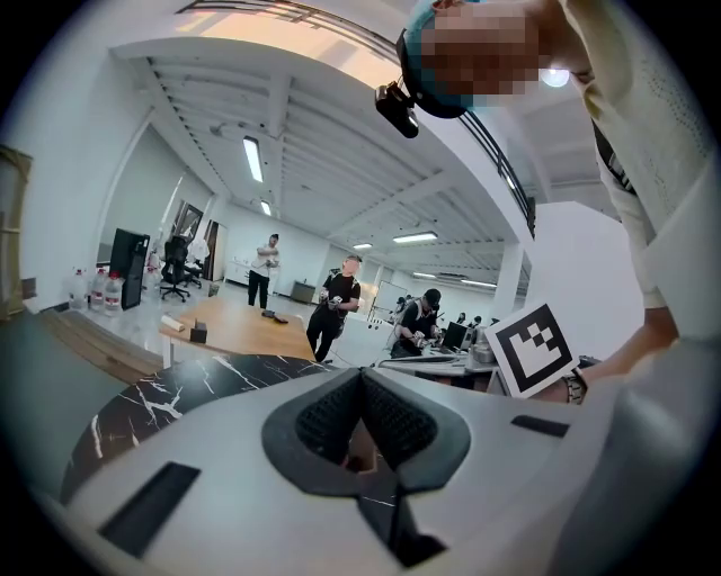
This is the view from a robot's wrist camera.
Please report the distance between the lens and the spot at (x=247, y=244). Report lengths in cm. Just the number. 532
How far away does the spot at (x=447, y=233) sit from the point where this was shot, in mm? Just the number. 3344
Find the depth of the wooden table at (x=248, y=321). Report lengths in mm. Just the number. 1317
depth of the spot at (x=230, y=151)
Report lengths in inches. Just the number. 87
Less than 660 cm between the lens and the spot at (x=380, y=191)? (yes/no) Yes.
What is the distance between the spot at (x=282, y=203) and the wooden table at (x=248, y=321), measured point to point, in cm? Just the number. 447
